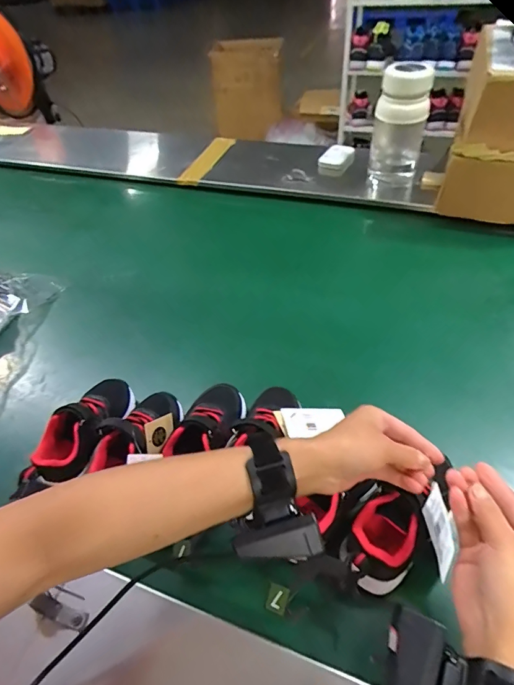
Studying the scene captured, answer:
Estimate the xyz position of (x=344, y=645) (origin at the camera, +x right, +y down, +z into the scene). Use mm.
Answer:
(76, 261, 353)

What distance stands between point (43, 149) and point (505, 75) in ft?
4.238

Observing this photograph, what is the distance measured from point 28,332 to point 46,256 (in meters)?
0.441

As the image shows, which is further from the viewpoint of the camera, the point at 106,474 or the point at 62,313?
the point at 62,313

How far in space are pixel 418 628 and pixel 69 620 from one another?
0.311 meters

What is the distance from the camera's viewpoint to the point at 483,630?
0.270 metres

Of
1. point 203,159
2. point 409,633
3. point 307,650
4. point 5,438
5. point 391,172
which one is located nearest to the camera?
point 409,633

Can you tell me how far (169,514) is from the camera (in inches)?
11.64

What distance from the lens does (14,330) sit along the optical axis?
0.686 metres

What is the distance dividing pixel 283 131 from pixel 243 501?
218.8cm

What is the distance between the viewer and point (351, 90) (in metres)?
1.791

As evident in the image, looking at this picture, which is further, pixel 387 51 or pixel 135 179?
pixel 387 51

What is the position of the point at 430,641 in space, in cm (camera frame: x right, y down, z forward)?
(11.5, 19.8, 27.1)

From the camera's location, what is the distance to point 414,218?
0.831 metres

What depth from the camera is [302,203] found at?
0.898m

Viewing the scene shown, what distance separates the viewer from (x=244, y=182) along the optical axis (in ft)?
3.107

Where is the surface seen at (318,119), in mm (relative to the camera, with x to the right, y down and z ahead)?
(335, -1215, 2231)

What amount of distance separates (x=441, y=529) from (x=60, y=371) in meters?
0.546

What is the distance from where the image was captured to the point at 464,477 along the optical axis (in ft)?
1.142

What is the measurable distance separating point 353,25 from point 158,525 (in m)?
2.115

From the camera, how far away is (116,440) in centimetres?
47.6

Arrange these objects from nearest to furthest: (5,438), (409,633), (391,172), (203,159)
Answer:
(409,633), (5,438), (391,172), (203,159)

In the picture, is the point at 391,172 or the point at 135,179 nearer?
the point at 391,172
